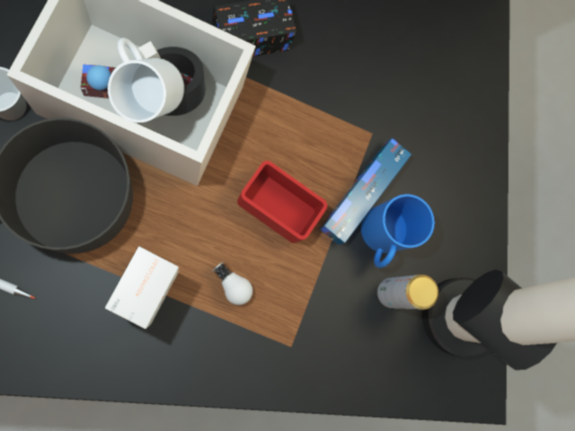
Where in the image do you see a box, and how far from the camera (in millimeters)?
(365, 191), 991 millimeters

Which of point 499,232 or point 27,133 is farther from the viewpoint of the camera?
point 499,232

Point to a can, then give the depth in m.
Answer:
(408,292), 0.880 m

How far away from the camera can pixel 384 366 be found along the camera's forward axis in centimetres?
99.1

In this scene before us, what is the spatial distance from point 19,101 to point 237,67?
1.170 ft

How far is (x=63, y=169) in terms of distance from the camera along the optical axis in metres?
0.93

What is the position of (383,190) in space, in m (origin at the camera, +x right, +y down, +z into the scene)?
(0.167, -0.043, 0.997)

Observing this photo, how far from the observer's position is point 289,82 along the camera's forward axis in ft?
3.40

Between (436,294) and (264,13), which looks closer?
(436,294)

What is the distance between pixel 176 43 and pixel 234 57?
10.8cm

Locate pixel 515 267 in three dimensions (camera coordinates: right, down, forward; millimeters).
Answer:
(755, 172, 1919)

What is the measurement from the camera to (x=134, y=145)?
34.46 inches

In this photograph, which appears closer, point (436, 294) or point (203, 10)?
point (436, 294)

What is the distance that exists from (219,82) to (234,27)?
3.91 inches

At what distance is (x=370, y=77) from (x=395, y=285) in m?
0.40

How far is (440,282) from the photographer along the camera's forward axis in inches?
40.45

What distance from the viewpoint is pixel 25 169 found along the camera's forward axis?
3.012ft

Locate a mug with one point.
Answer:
(400,223)

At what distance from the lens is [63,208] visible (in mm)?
921

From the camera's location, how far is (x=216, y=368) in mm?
936
